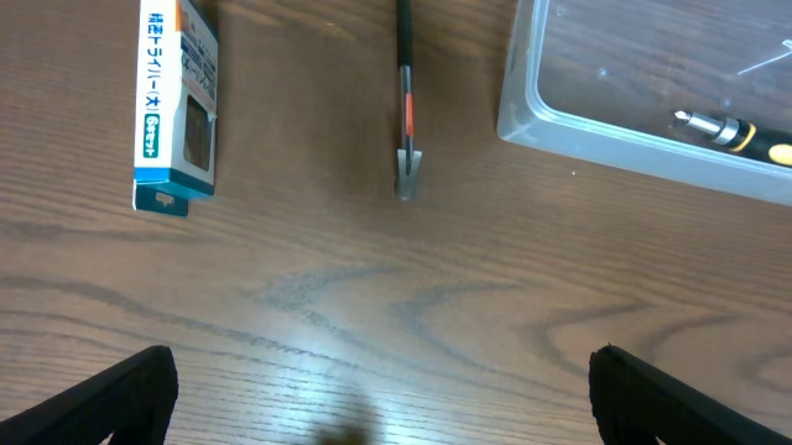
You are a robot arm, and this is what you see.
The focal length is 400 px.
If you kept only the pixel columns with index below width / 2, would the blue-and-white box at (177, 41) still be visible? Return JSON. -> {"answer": "yes"}
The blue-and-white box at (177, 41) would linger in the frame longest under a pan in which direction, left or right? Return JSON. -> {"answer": "left"}
